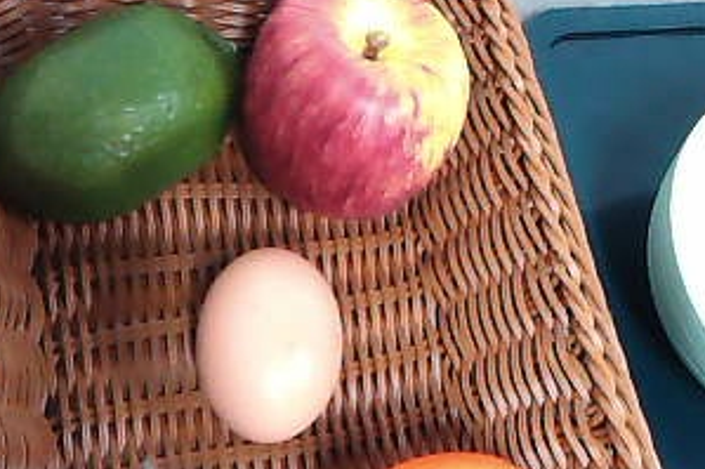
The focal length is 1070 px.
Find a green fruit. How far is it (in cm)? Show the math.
Pixel: (126, 102)
Edges: (62, 39), (157, 191)
Size in the image = sqrt((157 - 62)^2 + (191 - 39)^2) = 179 px
True size: about 5.1 cm
Distance from the camera = focal length * true size / size in the image = 1070 * 5.1 / 179 = 30.5 cm
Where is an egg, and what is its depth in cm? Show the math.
Pixel: (272, 324)
Edges: (268, 248), (268, 441)
Size in the image = 441 - 248 = 193 px
True size: about 5.9 cm
Distance from the camera = focal length * true size / size in the image = 1070 * 5.9 / 193 = 32.7 cm
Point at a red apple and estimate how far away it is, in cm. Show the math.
Pixel: (354, 100)
Edges: (249, 63), (459, 133)
Size in the image = sqrt((459 - 249)^2 + (133 - 63)^2) = 221 px
True size: about 6.8 cm
Distance from the camera = focal length * true size / size in the image = 1070 * 6.8 / 221 = 32.9 cm
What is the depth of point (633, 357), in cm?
40.3
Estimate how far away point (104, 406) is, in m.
0.328
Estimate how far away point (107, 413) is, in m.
0.327
